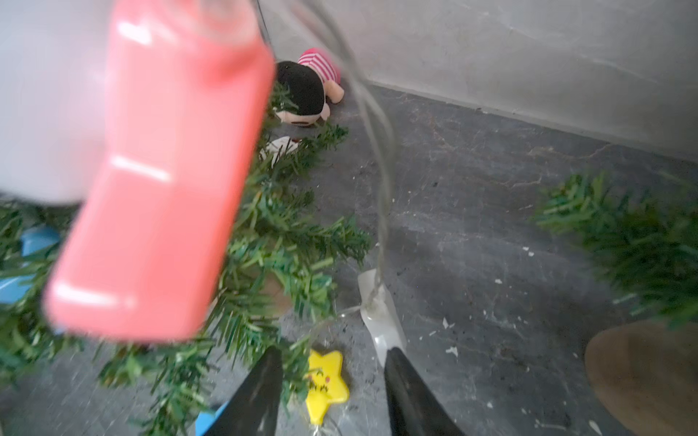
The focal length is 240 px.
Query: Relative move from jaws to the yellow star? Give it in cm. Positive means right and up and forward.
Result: (-0.9, -15.5, +7.6)
